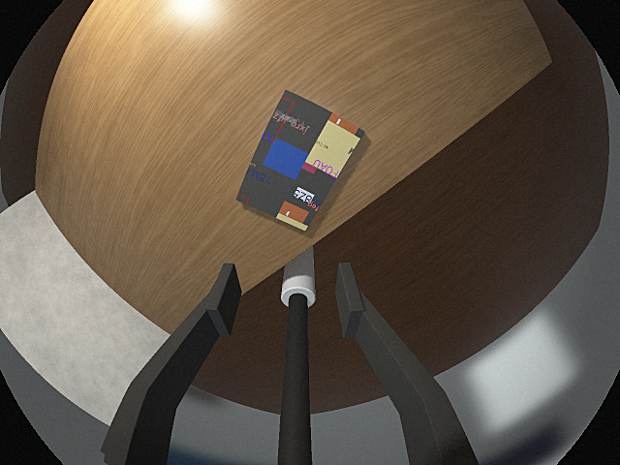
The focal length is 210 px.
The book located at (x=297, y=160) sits 361 millimeters from the camera.
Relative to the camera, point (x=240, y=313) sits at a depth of 1634 millimeters.
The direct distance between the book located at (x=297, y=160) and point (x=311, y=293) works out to 322 millimeters.
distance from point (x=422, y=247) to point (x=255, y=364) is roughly 2279 millimeters
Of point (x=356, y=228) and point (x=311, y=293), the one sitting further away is point (x=356, y=228).
